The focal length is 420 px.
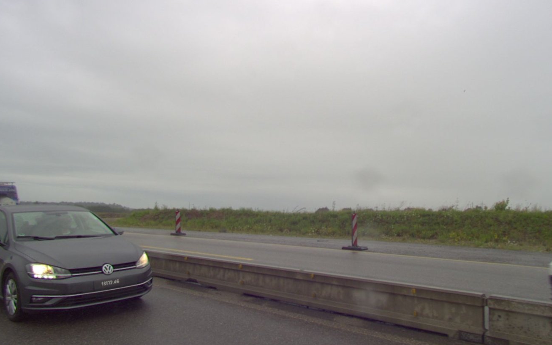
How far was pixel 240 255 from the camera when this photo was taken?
12.6 metres

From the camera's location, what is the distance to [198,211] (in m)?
35.9

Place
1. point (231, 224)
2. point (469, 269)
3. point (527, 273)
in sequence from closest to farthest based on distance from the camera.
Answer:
point (527, 273) < point (469, 269) < point (231, 224)

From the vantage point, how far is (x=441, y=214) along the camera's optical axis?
69.9 ft

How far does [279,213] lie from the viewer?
29.5m

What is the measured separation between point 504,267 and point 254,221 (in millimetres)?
20110

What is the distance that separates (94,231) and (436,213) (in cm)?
1857

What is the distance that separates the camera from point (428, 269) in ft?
31.4

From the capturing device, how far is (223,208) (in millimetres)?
33847

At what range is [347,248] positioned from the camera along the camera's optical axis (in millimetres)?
13912

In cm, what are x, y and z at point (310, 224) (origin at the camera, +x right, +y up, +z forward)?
(210, -307, 2563)

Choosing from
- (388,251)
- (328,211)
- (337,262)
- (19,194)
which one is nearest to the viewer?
(337,262)

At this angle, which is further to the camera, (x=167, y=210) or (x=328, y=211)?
(x=167, y=210)

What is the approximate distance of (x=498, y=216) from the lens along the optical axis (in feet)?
62.9

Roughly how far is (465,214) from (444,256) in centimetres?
953

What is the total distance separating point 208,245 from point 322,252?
16.0ft

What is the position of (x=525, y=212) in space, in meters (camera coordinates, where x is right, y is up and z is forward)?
(11.29, -1.76, 18.70)

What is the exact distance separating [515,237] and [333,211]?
1273 cm

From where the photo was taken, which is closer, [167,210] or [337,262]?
[337,262]

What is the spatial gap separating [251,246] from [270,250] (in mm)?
1440

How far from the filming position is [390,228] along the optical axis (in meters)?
21.8

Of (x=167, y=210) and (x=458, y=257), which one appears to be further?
(x=167, y=210)

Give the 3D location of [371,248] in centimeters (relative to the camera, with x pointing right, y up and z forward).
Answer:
(325, -249, 1412)
